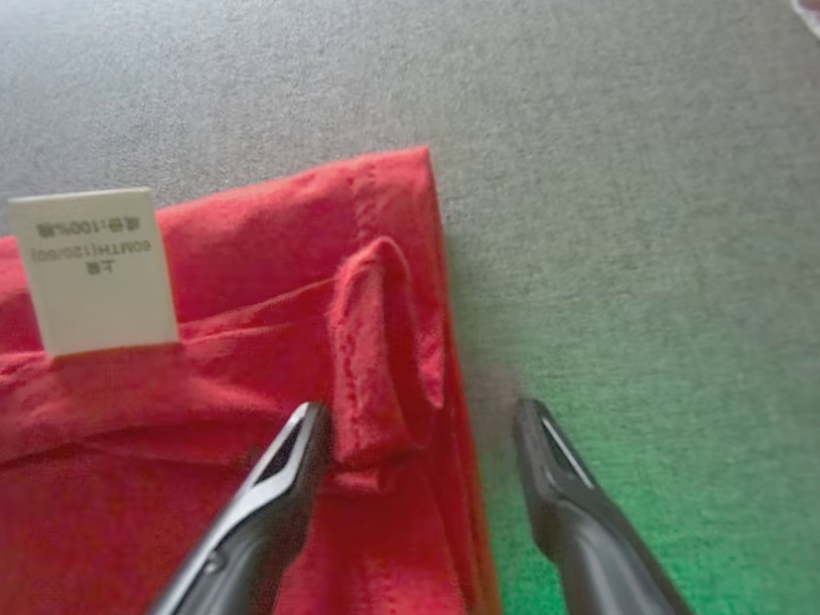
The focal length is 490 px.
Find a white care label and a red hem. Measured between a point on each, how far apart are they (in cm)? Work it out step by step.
White care label: pixel (91, 268), depth ≈ 10.1 cm
Red hem: pixel (380, 353), depth ≈ 9.4 cm
Gap across the image ≈ 6.4 cm
Depth gap = 10.1 - 9.4 = 0.7 cm
Straight-line distance = √(gap across the image² + depth gap²) = √(6.4² + 0.7²) = 6.4 cm
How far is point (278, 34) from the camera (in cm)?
15.9
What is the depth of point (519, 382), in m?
0.11
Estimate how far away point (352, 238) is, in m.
0.11
